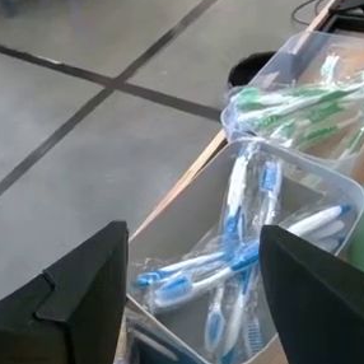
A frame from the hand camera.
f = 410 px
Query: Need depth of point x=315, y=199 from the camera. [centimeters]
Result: Relative to the camera, point x=315, y=199 sits at a depth of 38.0 centimeters.
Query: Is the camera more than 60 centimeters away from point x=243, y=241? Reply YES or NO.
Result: NO
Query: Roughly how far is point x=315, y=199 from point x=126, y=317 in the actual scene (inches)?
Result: The Euclidean distance from point x=315, y=199 to point x=126, y=317 measures 7.7 inches.
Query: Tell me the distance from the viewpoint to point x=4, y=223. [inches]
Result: The z-distance from the camera to point x=4, y=223 is 66.9 inches.
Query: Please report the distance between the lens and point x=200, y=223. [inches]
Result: The camera is separated from point x=200, y=223 by 15.8 inches.
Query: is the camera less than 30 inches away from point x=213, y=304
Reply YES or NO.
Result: YES
